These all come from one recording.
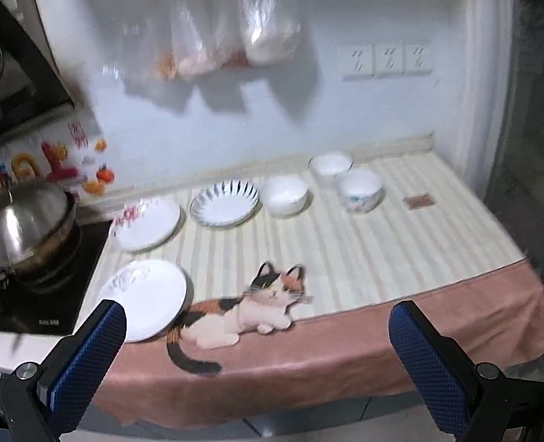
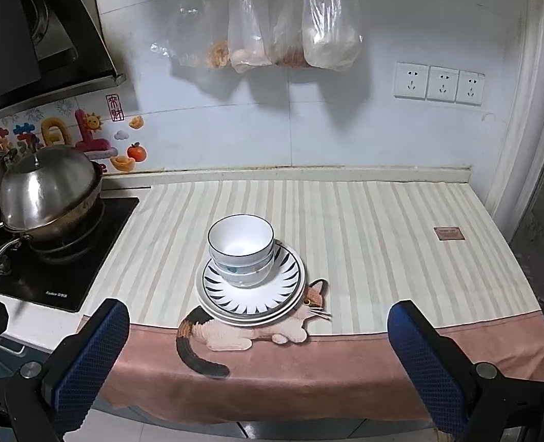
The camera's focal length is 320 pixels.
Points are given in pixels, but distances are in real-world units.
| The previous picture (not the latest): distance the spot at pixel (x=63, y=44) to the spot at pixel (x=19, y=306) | 70 cm |
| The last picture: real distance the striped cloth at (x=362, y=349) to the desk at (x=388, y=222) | 35 cm |
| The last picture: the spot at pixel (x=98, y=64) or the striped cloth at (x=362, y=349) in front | the striped cloth at (x=362, y=349) |
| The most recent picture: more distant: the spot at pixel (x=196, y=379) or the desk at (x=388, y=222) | the desk at (x=388, y=222) |
